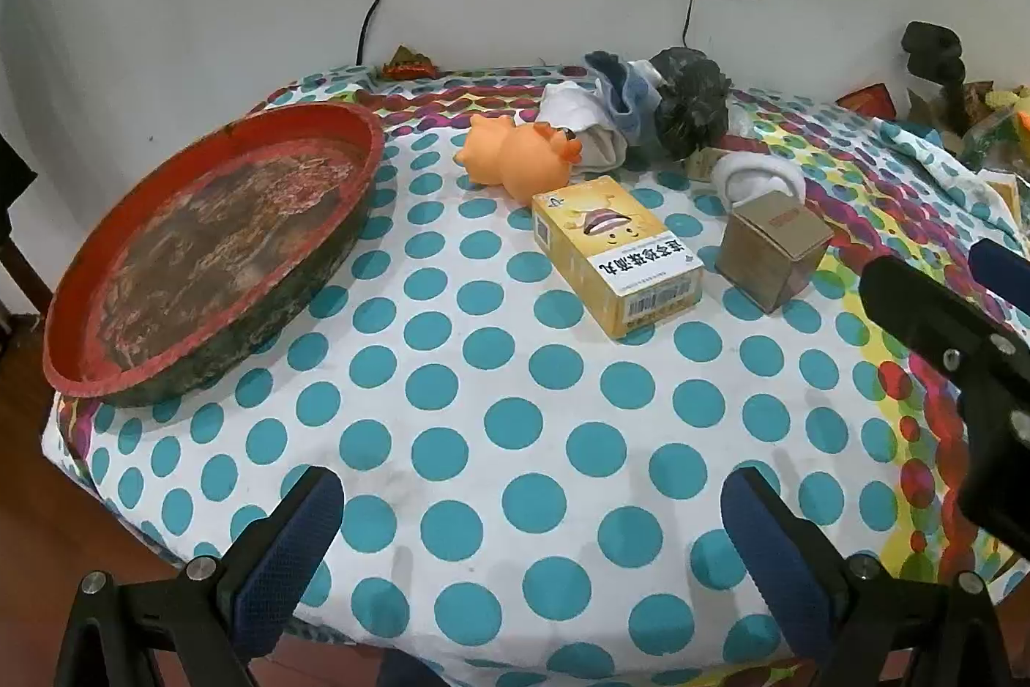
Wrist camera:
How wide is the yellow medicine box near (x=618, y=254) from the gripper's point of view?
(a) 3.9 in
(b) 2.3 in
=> b
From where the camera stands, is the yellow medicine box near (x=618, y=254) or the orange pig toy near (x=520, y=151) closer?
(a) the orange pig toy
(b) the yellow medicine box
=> b
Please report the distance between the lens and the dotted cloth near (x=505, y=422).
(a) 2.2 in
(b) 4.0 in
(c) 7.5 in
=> c
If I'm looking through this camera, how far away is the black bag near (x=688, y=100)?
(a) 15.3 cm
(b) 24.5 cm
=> b
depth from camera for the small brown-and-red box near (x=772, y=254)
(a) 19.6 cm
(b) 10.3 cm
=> a
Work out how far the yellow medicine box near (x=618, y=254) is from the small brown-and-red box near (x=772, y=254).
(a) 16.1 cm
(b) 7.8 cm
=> b
